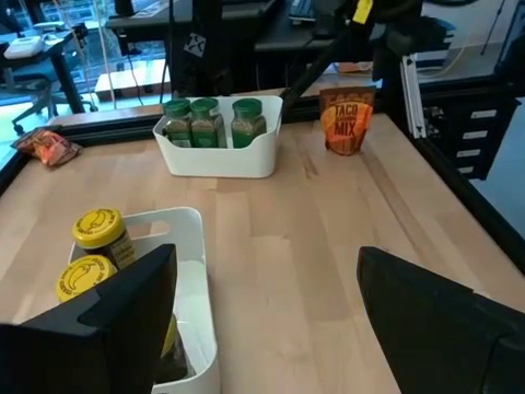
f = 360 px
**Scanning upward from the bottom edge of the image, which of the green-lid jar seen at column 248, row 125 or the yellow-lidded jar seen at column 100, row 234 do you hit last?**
The green-lid jar

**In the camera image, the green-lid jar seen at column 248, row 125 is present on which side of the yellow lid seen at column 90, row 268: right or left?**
Right

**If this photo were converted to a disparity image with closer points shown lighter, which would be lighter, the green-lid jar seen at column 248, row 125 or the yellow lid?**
The yellow lid

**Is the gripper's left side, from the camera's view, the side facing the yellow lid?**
Yes

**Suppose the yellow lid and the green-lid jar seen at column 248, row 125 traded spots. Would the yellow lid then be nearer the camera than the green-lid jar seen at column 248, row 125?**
No

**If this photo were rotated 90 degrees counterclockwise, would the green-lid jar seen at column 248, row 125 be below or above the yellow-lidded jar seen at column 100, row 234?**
Above

